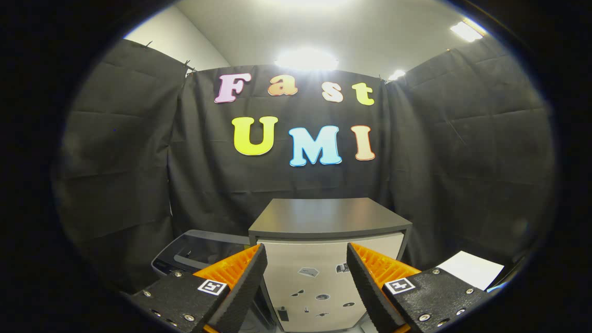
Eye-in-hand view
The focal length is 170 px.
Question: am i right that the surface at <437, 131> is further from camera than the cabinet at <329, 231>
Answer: Yes.

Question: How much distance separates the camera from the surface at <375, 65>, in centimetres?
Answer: 238 centimetres.

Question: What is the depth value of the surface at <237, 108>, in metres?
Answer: 1.15 metres.

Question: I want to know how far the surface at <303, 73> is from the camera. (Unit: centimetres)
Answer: 123 centimetres.

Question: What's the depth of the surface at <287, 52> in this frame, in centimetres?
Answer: 231 centimetres.

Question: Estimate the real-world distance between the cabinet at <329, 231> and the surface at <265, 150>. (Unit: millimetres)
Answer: 931 millimetres.

